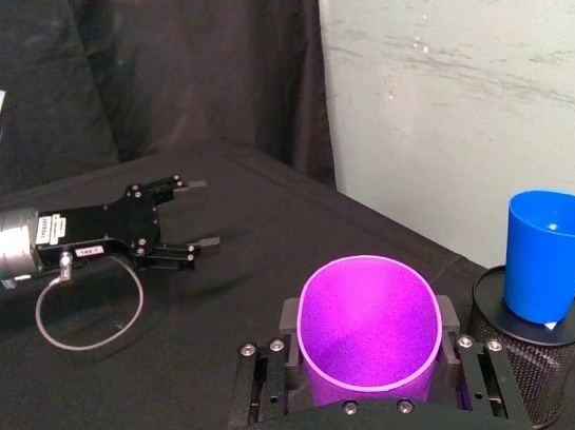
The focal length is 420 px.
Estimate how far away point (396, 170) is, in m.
0.96
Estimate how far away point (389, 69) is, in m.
0.88
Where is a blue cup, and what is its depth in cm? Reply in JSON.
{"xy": [556, 250], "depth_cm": 26.1}
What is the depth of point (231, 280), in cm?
48.5
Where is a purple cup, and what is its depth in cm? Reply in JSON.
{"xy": [369, 314], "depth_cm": 17.0}
